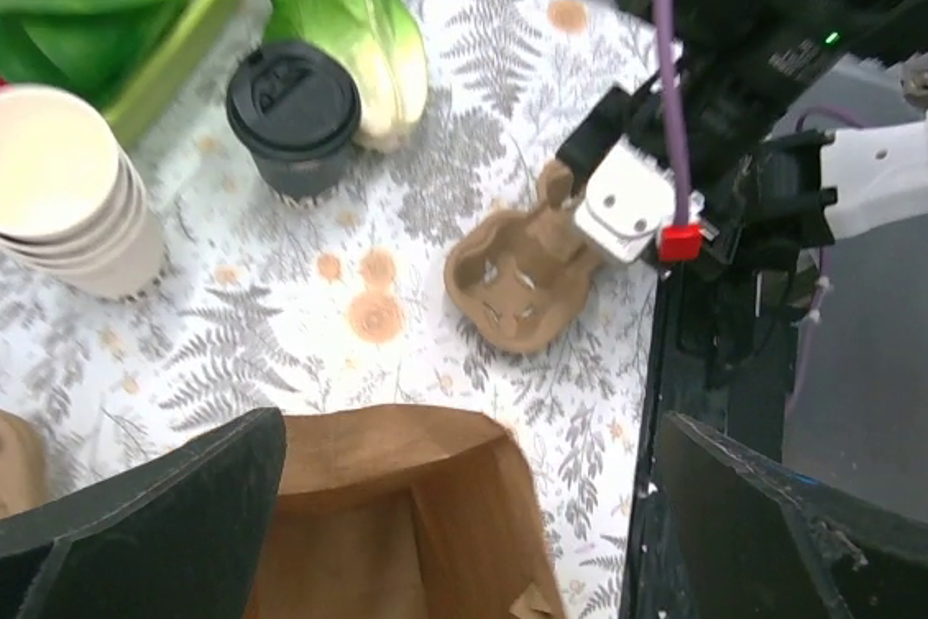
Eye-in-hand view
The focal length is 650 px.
The black lid at (294, 105) sits 0.426 m from the camera.
A grasp on the black lid at (294, 105) requires a jaw opening of about 0.085 m.
